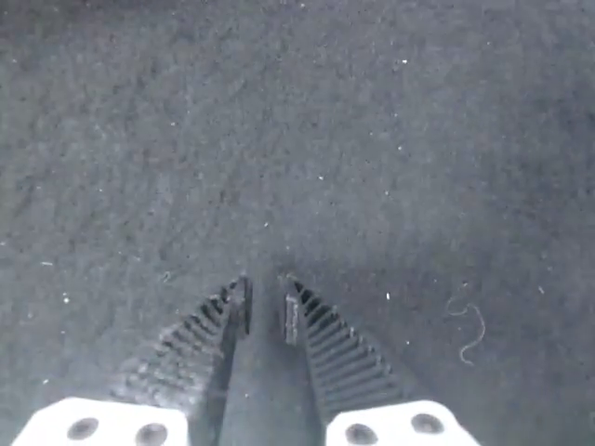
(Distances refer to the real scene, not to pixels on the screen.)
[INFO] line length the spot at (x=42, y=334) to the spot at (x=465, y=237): 14.0cm
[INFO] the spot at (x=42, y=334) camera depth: 13.5cm
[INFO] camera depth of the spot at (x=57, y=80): 14.3cm
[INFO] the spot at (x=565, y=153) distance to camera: 14.3cm
